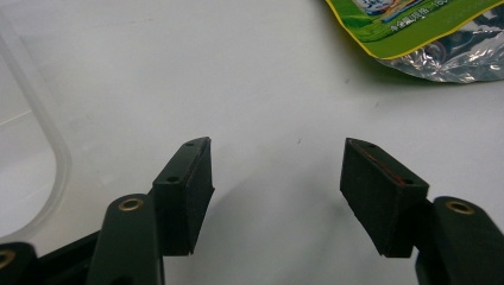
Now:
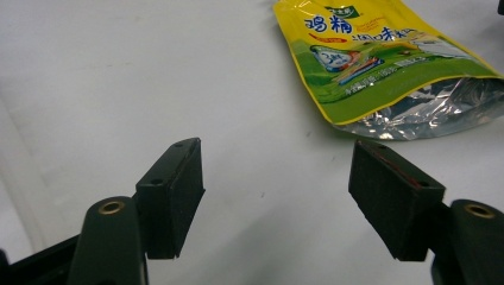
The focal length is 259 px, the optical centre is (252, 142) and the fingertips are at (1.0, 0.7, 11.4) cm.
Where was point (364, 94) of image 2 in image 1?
[414, 27]
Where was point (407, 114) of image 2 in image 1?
[463, 56]
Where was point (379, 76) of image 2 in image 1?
[433, 7]
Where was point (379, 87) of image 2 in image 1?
[434, 18]
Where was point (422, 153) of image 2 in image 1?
[481, 99]
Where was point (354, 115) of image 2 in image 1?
[404, 50]
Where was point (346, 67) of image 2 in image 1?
[388, 9]
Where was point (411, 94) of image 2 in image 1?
[473, 25]
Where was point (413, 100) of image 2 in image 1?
[472, 35]
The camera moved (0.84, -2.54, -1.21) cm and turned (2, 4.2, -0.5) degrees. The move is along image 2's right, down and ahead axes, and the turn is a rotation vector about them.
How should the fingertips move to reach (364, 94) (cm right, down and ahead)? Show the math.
Match in image 1: (414, 27)
Lens distortion: small
Corrected for the turn = (414, 27) rotated by (-2, -4.2, 0.5) degrees = (388, 43)
Disparity in y = 43 − 94 = -51 px
Pixels from centre = 43 − 142 = -99 px
Depth = (focal length × move down − pixels from centre × move ahead) / disparity = (259 × (-2.54) − (-99) × (-1.21)) / (-51) = (-657.86 − 119.79) / (-51) = -777.65 / (-51) = 15.2 cm
Right of the camera = (x − centre x) × depth / focal length = (364 − 252) × 15.2 / 259 = 6.6 cm
Down from the camera = (y − centre y) × depth / focal length = (94 − 142) × 15.2 / 259 = -2.8 cm
Offset = (right, down, depth) − fingertips = (6.6, -2.8, 15.2) − (1.0, 0.7, 11.4) = (5.6, -3.5, 3.8) cm
If I closed now, would that point be between the fingertips? no
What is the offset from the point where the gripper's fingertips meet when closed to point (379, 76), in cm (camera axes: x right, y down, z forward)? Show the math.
Match in image 1: (433, 7)
Lens distortion: small
Corrected for the turn = (433, 7) rotated by (-2, -4.2, 0.5) degrees = (404, 26)
Disparity in y = 26 − 76 = -50 px
Pixels from centre = 26 − 142 = -116 px
Depth = (focal length × move down − pixels from centre × move ahead) / disparity = (259 × (-2.54) − (-116) × (-1.21)) / (-50) = (-657.86 − 140.36) / (-50) = -798.22 / (-50) = 16.0 cm
Right of the camera = (x − centre x) × depth / focal length = (379 − 252) × 16.0 / 259 = 7.8 cm
Down from the camera = (y − centre y) × depth / focal length = (76 − 142) × 16.0 / 259 = -4.1 cm
Offset = (right, down, depth) − fingertips = (7.8, -4.1, 16.0) − (1.0, 0.7, 11.4) = (6.8, -4.8, 4.6) cm
If I closed now, would that point be between the fingertips? no
